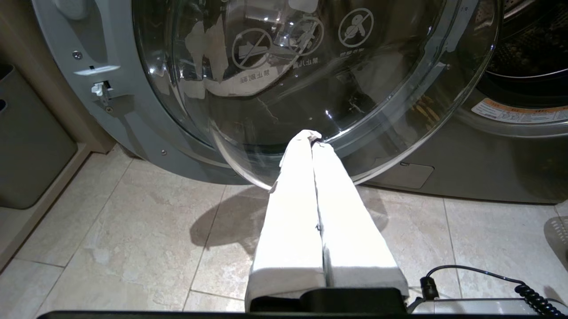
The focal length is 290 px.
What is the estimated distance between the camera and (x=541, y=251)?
0.802 m

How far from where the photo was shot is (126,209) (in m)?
0.883

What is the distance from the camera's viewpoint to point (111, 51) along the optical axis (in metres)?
0.269

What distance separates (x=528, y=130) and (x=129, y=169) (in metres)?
1.145

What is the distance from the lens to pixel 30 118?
77.0cm

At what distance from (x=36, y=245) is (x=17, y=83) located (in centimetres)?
44.6

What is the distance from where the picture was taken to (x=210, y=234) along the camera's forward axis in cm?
83.2

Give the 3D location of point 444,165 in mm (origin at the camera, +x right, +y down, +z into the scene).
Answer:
(437, 11, 777)

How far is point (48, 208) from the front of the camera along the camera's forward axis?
87.6 centimetres

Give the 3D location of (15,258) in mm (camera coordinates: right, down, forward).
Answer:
(-736, 271, 788)

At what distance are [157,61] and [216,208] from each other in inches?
25.43

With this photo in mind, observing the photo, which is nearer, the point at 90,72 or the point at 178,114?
the point at 90,72

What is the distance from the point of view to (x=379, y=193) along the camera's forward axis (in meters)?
0.918

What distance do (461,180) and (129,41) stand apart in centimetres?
87.2

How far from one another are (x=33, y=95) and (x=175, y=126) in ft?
2.249

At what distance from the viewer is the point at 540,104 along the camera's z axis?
641 mm

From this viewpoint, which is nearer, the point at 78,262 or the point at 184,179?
the point at 78,262

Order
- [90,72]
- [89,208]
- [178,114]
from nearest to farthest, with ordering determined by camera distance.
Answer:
[90,72] < [178,114] < [89,208]

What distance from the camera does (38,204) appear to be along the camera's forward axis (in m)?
0.844

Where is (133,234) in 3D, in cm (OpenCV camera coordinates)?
(-43.6, 21.3, 83.3)

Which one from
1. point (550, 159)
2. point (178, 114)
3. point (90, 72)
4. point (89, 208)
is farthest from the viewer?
point (89, 208)

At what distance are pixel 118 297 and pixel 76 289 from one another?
0.119 metres

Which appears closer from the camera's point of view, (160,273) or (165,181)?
(160,273)
